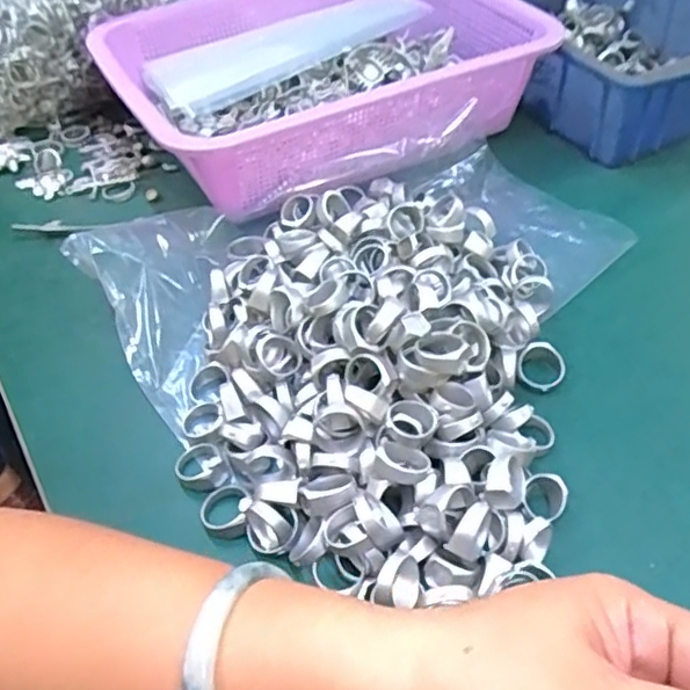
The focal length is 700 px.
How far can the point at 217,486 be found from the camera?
1.123ft

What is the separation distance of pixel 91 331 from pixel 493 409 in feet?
0.807

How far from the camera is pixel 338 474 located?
1.068 feet

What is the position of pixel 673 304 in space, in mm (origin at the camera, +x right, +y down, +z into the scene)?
(200, -25, 422)

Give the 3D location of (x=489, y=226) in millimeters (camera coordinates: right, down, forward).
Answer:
(94, -76, 455)

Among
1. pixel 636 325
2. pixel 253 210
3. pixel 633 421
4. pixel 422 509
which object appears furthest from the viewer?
pixel 253 210

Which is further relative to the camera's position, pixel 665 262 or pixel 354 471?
pixel 665 262

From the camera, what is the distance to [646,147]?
0.525 meters

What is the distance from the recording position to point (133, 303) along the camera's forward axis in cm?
41.3

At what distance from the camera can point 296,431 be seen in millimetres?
338

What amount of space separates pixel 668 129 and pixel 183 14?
38.7 cm

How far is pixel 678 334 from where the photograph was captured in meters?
0.406

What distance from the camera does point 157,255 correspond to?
0.432 meters

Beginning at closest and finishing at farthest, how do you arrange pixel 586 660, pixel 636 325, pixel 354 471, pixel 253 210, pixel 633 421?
pixel 586 660
pixel 354 471
pixel 633 421
pixel 636 325
pixel 253 210

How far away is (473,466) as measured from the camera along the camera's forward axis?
13.06 inches

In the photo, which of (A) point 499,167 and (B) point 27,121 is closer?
(A) point 499,167

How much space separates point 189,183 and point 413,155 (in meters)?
0.174

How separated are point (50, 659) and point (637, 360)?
324 mm

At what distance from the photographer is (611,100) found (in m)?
0.490

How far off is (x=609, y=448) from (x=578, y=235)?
0.162 m

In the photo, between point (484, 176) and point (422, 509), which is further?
point (484, 176)

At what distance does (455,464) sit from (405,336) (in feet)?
0.212

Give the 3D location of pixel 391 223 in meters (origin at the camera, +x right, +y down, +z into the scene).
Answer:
(0.028, -0.073, 0.424)
